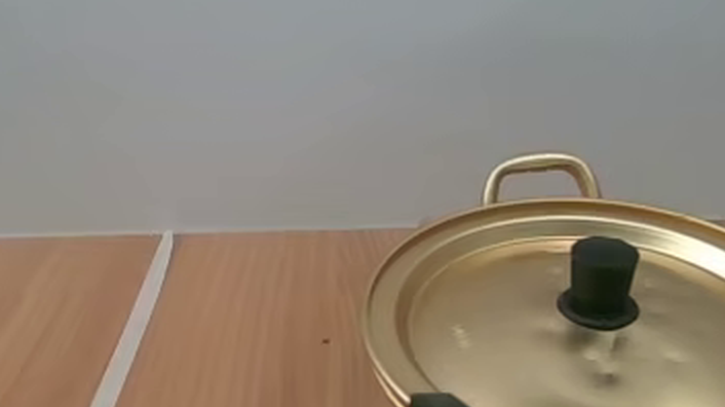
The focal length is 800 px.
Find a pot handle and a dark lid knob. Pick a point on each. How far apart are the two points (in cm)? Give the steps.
Pot handle: at (549, 159), depth ≈ 36.3 cm
Dark lid knob: at (602, 262), depth ≈ 26.8 cm
Offset across the image ≈ 4.8 cm
Depth offset = 36.3 - 26.8 = 9.5 cm
Total distance = √(offset across the image² + depth offset²) = √(4.8² + 9.5²) = 10.6 cm
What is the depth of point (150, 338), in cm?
42.6
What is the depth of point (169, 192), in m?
0.506
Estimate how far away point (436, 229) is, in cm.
34.4
